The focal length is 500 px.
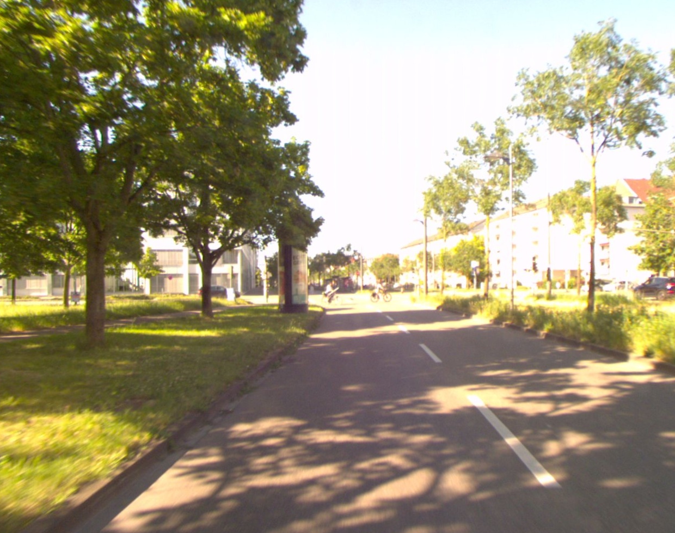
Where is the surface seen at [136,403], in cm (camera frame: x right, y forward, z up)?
(-258, 655, -179)

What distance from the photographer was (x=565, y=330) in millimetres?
11599

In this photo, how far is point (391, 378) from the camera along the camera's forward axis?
8.66 meters

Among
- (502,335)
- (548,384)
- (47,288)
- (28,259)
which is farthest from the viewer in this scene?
(47,288)

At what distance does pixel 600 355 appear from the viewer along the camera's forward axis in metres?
9.42

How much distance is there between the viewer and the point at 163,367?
355 inches

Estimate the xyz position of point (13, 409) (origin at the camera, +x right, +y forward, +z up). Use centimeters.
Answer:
(-400, 639, -178)

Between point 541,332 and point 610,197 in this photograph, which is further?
point 610,197

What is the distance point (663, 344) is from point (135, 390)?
27.8ft

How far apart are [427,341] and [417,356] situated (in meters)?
2.68

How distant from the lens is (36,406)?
6.46 meters

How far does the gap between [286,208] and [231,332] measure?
753 centimetres

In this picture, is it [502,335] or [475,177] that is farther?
[475,177]

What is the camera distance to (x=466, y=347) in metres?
12.2

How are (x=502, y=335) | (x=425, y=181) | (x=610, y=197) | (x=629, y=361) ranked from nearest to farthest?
1. (x=629, y=361)
2. (x=502, y=335)
3. (x=425, y=181)
4. (x=610, y=197)

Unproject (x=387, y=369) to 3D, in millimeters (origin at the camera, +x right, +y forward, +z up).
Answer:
(998, 9478, -2016)

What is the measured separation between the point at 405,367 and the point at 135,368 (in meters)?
5.06

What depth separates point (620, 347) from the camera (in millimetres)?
9142

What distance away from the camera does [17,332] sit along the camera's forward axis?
55.0 ft

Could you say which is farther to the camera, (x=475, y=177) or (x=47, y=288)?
(x=47, y=288)

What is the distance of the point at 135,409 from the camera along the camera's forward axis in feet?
20.9

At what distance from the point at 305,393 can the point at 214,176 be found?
3.77 m

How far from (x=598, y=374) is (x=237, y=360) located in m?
6.65
